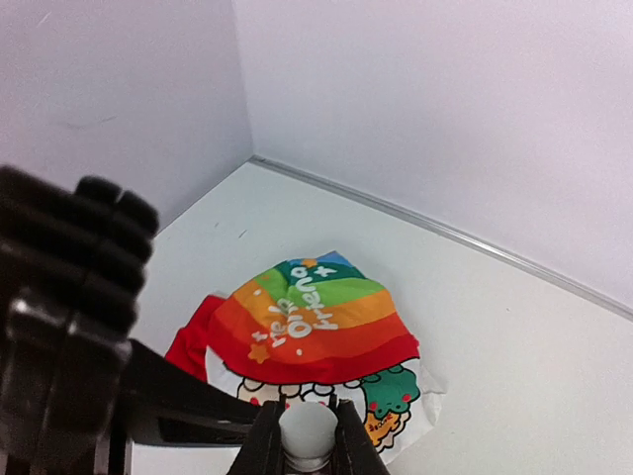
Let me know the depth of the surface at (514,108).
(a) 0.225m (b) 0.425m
b

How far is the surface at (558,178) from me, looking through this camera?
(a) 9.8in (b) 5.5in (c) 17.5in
c

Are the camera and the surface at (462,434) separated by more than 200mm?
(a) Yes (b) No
a

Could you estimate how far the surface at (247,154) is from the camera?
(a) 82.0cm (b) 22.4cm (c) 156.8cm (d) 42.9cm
a

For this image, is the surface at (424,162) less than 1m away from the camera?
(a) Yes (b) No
a

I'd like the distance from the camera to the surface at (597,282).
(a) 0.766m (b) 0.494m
b

